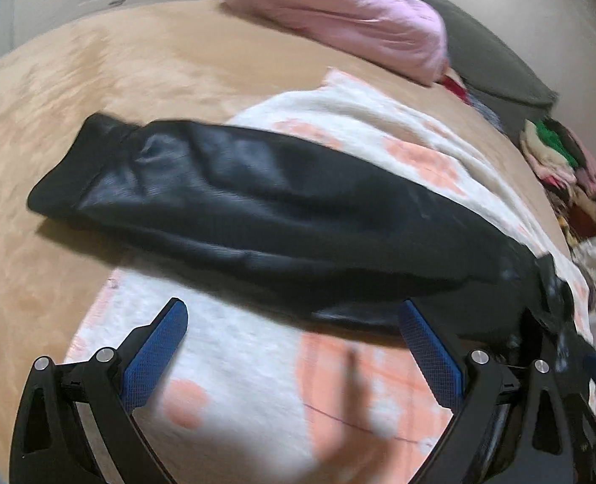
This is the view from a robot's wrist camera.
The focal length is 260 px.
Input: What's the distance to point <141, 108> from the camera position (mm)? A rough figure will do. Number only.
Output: 206
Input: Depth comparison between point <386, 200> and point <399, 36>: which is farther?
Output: point <399, 36>
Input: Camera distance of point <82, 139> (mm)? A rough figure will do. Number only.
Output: 119
